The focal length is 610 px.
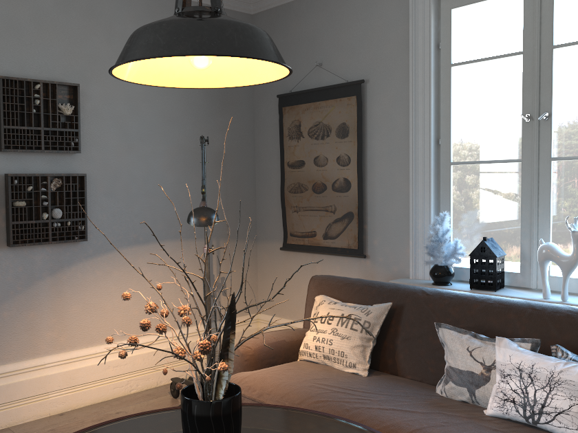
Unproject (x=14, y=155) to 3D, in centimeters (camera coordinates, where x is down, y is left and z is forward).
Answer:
(-35, 157, 344)

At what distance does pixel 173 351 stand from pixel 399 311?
5.55 ft

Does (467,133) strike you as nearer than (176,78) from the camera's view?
No

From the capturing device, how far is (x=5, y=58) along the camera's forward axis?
11.2ft

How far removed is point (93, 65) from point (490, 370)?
2866 millimetres

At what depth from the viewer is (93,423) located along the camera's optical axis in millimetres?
3461

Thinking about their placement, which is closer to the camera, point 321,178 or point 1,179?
point 1,179

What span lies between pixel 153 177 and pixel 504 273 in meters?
2.27

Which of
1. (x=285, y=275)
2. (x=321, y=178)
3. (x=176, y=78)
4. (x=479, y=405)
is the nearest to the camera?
(x=176, y=78)

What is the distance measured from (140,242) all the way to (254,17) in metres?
1.94

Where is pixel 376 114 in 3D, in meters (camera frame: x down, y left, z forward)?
(-0.64, -0.55, 3.87)

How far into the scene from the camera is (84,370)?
3.72 metres

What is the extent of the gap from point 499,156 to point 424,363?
1219mm

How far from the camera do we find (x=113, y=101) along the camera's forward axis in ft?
12.7

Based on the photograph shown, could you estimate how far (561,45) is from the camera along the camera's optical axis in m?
3.10

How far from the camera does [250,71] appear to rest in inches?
74.0

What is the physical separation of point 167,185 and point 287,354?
157 centimetres

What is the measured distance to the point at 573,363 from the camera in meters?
2.25

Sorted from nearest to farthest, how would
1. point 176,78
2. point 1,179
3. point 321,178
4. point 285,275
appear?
point 176,78 < point 1,179 < point 321,178 < point 285,275

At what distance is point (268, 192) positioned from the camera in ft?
15.2

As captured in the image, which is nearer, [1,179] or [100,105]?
[1,179]

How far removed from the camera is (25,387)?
3464 millimetres

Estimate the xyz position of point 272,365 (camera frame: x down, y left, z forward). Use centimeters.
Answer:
(77, 8, 315)
